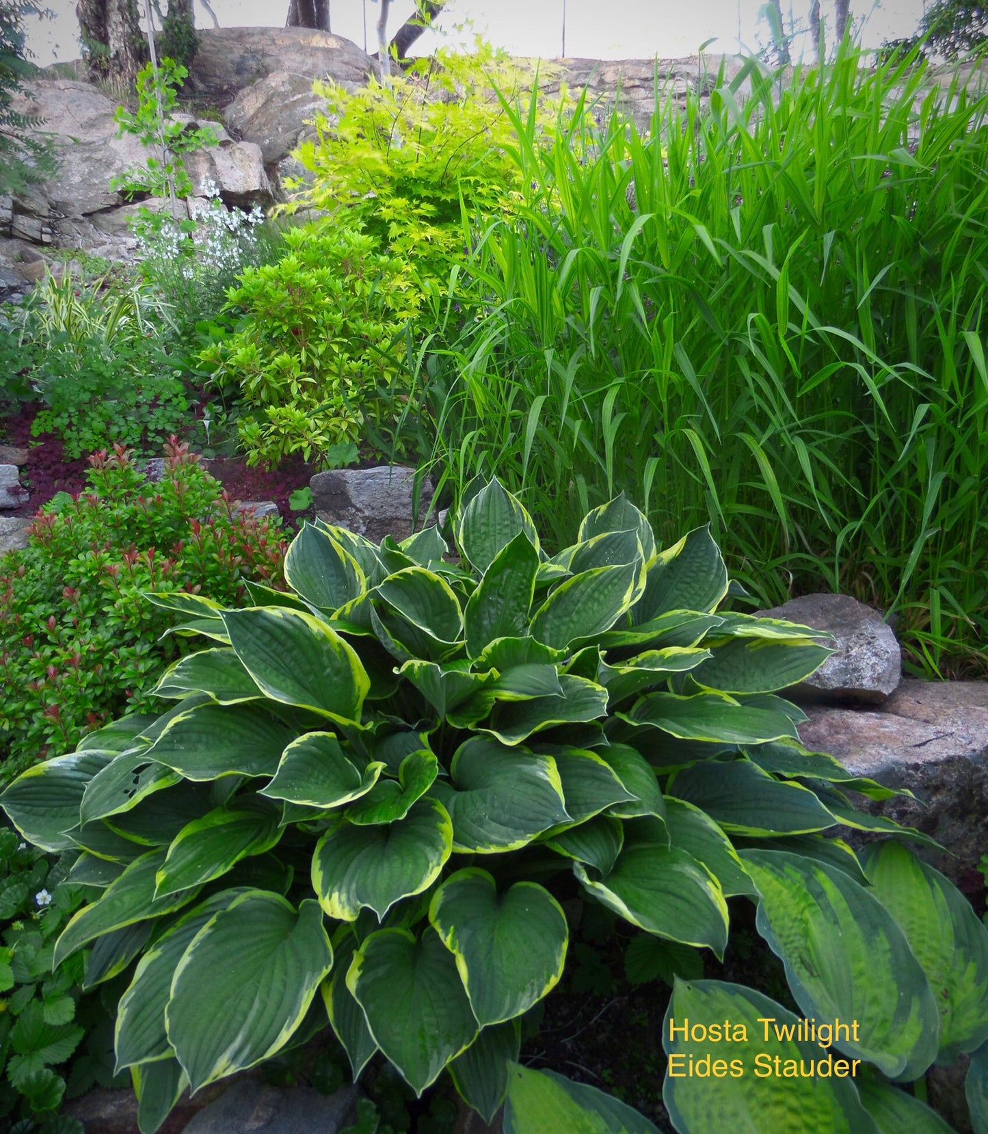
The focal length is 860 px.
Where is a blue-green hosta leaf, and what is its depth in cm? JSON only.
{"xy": [846, 959], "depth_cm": 86.0}
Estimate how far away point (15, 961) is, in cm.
103.0
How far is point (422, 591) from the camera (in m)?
1.114
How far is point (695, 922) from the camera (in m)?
0.904
